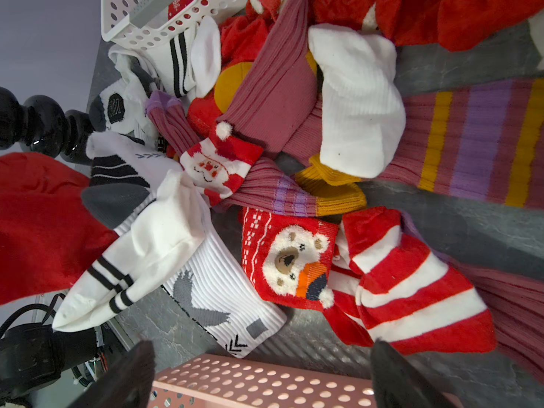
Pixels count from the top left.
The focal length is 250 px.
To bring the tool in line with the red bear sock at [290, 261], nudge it right.
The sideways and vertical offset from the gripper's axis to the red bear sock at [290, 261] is 2.6 cm right and 4.3 cm down.
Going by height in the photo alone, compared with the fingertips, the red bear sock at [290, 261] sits higher.
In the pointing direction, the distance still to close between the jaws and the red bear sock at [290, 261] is 11.8 cm.
